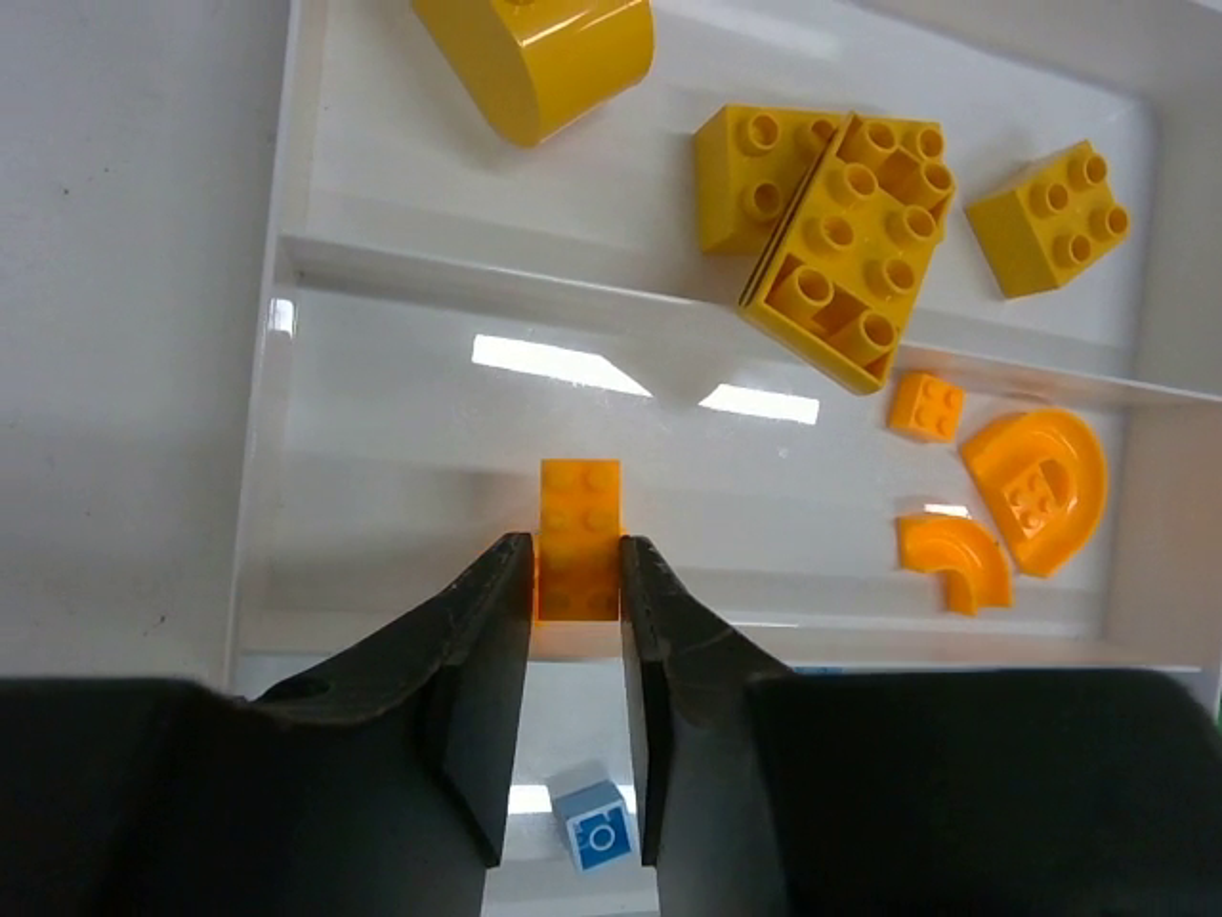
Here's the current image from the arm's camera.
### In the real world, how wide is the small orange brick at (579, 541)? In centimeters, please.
Approx. 1.6cm.

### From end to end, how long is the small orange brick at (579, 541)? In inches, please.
Approx. 1.2in.

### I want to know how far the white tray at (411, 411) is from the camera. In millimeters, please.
Approx. 178mm.

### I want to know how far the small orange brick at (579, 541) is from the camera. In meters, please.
Approx. 0.145m.

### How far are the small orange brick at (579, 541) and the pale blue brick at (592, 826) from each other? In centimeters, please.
Approx. 8.4cm.

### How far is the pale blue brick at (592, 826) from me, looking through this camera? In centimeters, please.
Approx. 18.4cm.

